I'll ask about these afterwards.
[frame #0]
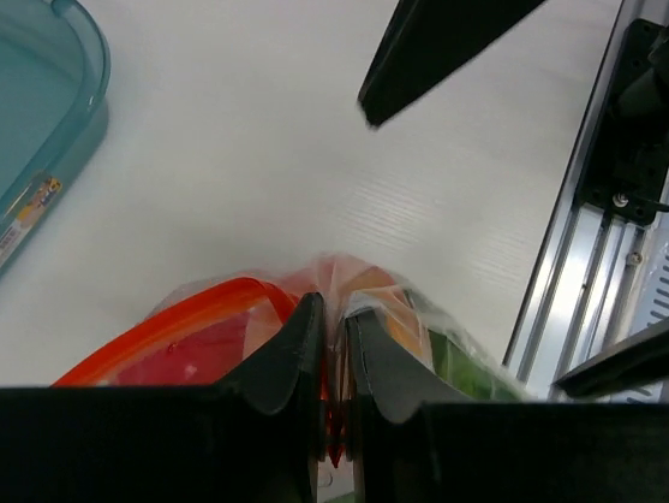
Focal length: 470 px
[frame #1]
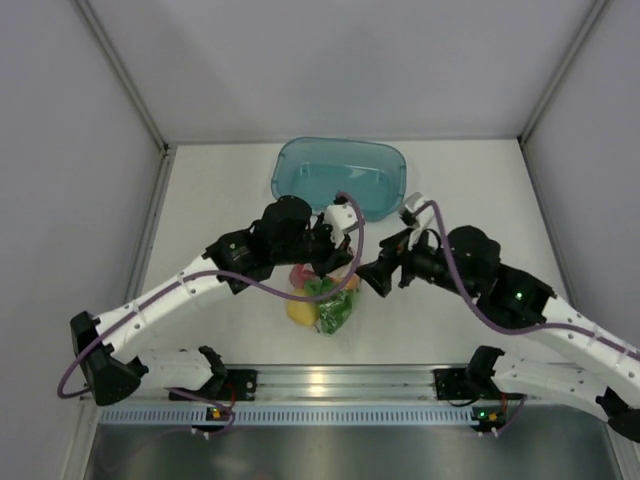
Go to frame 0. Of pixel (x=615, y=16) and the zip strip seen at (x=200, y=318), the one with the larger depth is pixel (x=615, y=16).
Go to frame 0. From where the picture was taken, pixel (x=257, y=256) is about 397 mm away.
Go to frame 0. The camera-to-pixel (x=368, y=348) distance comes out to 100 mm.
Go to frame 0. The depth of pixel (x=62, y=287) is 384 mm.
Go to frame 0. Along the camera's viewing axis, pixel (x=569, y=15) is 454 mm out.
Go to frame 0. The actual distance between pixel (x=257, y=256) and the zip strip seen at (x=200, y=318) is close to 231 mm.
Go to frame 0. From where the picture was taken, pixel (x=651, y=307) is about 401 mm away.
